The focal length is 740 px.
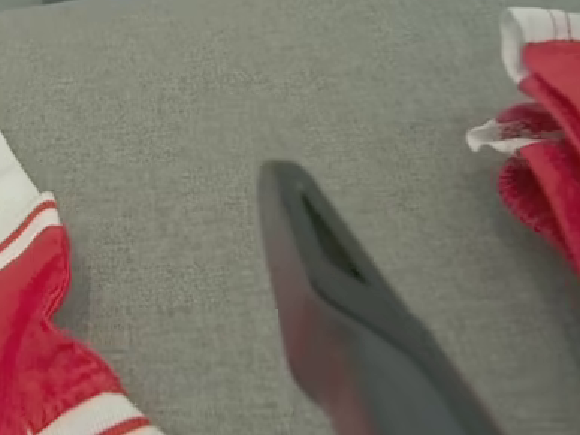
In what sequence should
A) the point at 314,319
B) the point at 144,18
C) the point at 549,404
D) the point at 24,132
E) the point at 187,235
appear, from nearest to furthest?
the point at 314,319
the point at 549,404
the point at 187,235
the point at 24,132
the point at 144,18

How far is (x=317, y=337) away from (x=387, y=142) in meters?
0.208

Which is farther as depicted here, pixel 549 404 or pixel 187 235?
pixel 187 235

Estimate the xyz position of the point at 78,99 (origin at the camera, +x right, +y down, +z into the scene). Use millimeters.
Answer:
(-88, -50, 305)

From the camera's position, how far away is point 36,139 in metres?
0.286

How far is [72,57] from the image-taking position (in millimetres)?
330

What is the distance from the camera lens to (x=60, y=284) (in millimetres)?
214

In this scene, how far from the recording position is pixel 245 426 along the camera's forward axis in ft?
0.709

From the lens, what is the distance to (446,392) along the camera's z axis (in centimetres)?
8.0

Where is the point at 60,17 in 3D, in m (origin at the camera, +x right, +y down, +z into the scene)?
(-0.114, -0.102, 0.358)

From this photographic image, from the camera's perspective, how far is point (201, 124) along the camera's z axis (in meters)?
0.293

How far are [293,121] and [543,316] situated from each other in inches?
4.22

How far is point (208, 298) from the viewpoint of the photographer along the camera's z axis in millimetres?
241

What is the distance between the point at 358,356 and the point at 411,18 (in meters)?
0.290

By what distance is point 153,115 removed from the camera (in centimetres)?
29.7

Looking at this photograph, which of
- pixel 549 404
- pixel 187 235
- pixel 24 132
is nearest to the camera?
pixel 549 404

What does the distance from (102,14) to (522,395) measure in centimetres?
25.6

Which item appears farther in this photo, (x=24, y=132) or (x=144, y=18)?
(x=144, y=18)

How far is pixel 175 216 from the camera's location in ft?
0.857

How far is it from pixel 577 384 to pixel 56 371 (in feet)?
0.463

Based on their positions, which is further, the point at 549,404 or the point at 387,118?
the point at 387,118

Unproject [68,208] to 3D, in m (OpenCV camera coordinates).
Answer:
(-0.079, -0.002, 0.262)
